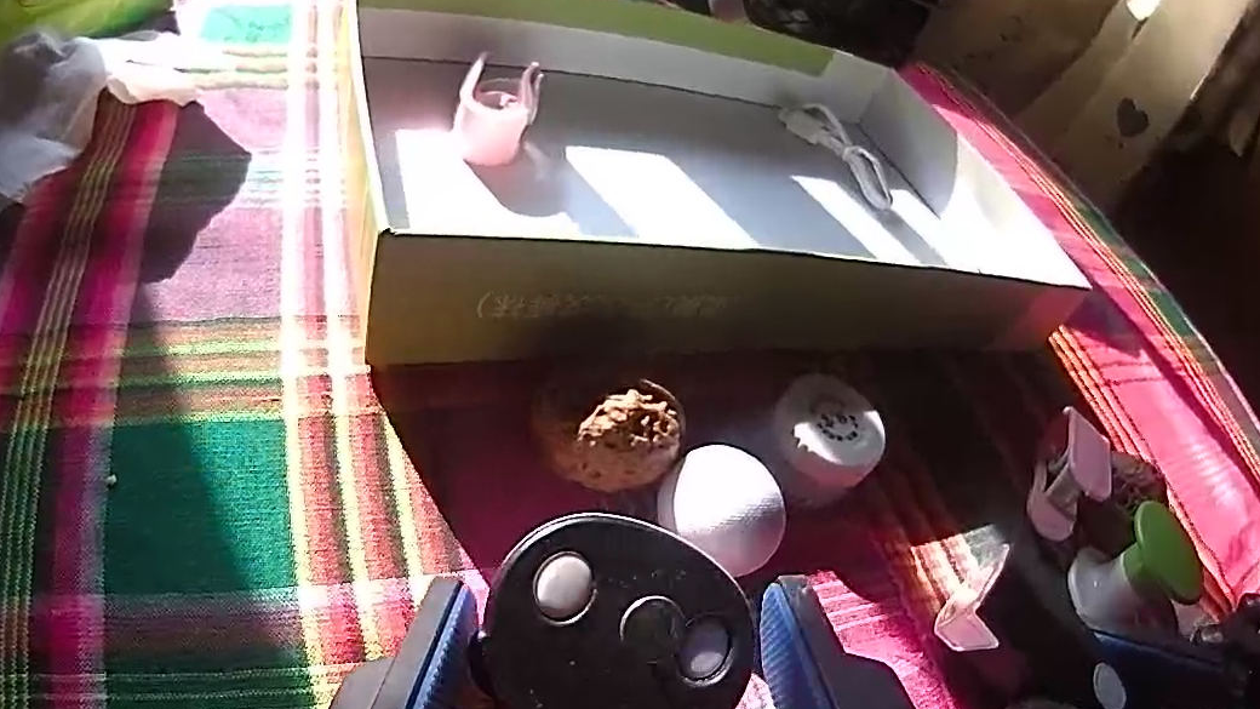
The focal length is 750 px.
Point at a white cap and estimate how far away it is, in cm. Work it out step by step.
Position in the image: (830, 422)
Edges: (803, 374), (848, 490)
Apparent span = √((848 − 803)² + (490 − 374)²) = 124 px
Physical span ≈ 2.9 cm
Distance from the camera = focal length × physical span / apparent span = 750 × 2.9 / 124 = 17.5 cm
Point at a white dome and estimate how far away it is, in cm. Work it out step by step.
Position in the image: (722, 508)
Edges: (673, 466), (781, 542)
Apparent span = √((781 − 673)² + (542 − 466)²) = 132 px
Physical span ≈ 2.5 cm
Distance from the camera = focal length × physical span / apparent span = 750 × 2.5 / 132 = 14.2 cm
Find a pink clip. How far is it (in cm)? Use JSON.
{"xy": [496, 126], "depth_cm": 20.2}
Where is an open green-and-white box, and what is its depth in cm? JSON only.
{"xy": [716, 297], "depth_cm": 16.8}
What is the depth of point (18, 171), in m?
0.14
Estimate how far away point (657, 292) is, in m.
0.16
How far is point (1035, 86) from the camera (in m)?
0.70
